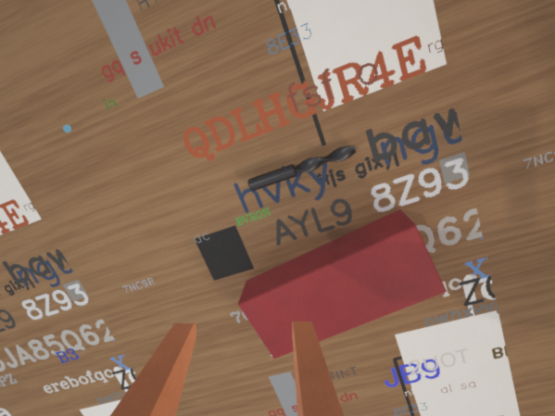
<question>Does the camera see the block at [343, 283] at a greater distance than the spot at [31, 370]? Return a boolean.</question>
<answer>false</answer>
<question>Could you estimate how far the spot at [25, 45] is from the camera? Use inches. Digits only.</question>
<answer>7.7</answer>
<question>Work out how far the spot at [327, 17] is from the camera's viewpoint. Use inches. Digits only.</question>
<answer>6.9</answer>
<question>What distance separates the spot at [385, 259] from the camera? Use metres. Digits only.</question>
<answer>0.182</answer>
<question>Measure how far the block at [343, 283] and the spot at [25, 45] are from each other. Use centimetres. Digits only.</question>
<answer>25.9</answer>
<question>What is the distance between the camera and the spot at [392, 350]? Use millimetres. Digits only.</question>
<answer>239</answer>
